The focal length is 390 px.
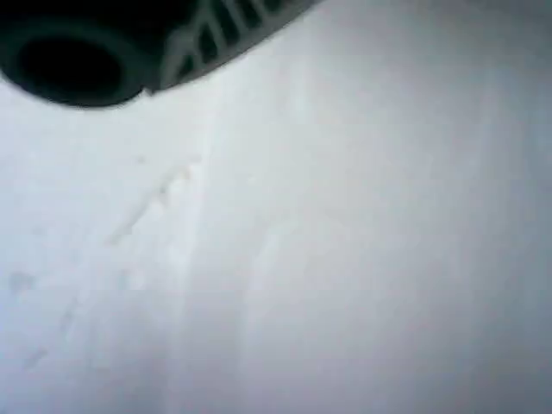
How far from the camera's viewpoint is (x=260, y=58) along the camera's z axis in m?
0.196

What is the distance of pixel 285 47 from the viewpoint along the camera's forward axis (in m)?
0.195

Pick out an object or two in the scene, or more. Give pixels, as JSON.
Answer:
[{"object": "black hollow sleeve", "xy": [73, 59]}]
